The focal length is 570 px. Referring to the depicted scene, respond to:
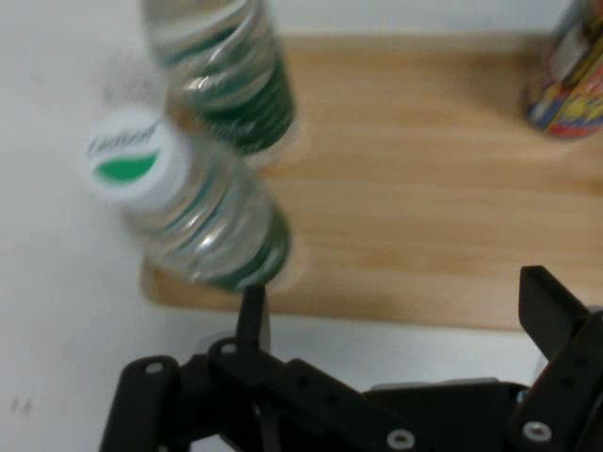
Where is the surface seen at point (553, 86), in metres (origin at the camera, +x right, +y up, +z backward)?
(0.139, 0.077, -0.319)

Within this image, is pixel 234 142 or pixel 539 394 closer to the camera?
pixel 539 394

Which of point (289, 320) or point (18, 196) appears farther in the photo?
point (18, 196)

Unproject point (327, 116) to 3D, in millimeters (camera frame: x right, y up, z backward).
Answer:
(17, 74, -385)

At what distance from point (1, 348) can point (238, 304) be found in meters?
0.158

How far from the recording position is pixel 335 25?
1.324ft

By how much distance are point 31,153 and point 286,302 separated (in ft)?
0.700

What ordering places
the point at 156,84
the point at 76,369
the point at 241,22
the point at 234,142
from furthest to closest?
the point at 156,84, the point at 76,369, the point at 234,142, the point at 241,22

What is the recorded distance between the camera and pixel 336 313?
35.3 cm

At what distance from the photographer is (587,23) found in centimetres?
27.2

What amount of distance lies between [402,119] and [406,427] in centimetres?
30.5

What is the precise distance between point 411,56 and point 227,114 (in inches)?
6.30

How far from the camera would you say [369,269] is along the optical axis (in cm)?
35.6

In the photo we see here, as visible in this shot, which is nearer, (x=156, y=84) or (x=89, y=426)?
(x=89, y=426)

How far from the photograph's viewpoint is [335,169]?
1.229 feet

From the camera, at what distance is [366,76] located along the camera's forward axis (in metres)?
0.389

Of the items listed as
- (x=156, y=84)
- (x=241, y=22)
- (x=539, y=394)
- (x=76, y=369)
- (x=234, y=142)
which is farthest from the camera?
(x=156, y=84)

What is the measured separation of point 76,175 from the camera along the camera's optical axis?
39.9cm

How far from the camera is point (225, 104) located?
283 millimetres

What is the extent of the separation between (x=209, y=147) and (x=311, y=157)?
0.164 metres

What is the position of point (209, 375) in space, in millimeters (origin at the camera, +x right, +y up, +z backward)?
(-22, -35, -135)

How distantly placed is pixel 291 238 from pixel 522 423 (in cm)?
27.2

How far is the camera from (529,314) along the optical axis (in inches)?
6.94
